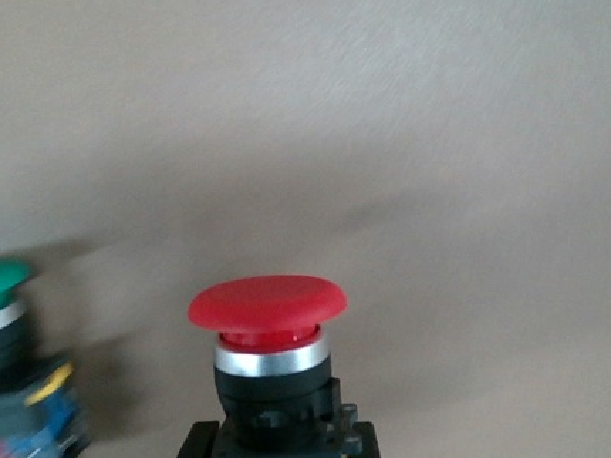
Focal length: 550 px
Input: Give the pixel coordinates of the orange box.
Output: Not found.
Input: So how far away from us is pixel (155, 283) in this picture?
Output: Roughly 198 mm.
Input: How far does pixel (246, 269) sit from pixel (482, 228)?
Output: Roughly 86 mm.
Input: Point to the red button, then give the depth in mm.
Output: (267, 332), 130 mm
